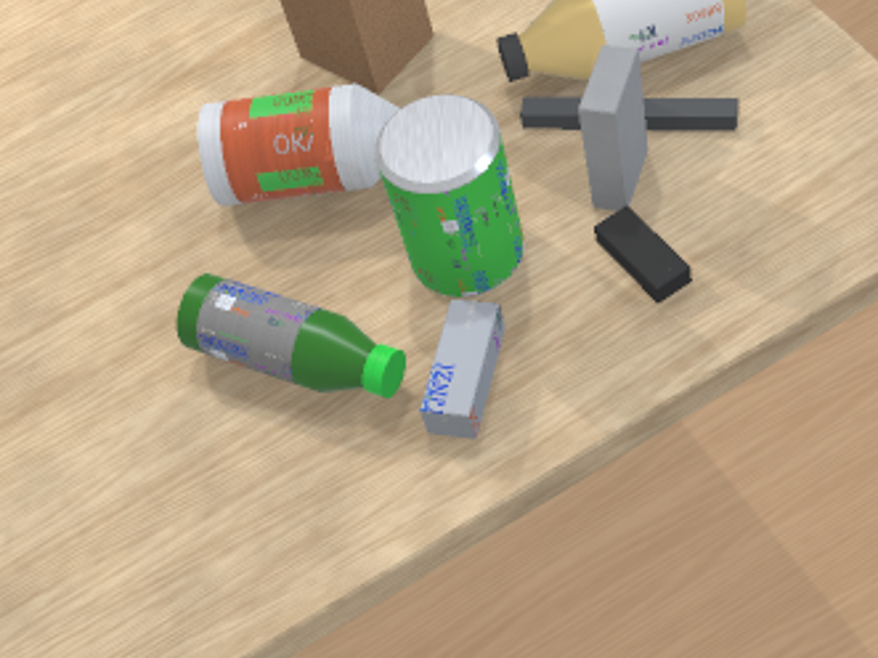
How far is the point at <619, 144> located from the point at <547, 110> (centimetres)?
roughly 10.7 centimetres

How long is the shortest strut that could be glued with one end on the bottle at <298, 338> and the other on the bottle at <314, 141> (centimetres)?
roughly 6.5 centimetres

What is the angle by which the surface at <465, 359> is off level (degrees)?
roughly 1°

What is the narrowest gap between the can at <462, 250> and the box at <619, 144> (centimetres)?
roughly 4.8 centimetres

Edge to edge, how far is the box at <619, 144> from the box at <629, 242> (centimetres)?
roughly 0.6 centimetres

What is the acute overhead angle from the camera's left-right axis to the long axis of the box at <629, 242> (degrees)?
roughly 57°

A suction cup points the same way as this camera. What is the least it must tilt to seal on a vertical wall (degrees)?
roughly 54°

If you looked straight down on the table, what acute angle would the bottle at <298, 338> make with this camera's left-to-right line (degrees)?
roughly 26°

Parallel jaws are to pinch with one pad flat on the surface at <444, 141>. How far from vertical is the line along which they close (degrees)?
roughly 0°

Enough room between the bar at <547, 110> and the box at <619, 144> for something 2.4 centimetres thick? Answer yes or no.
no

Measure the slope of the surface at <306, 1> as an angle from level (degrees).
roughly 90°

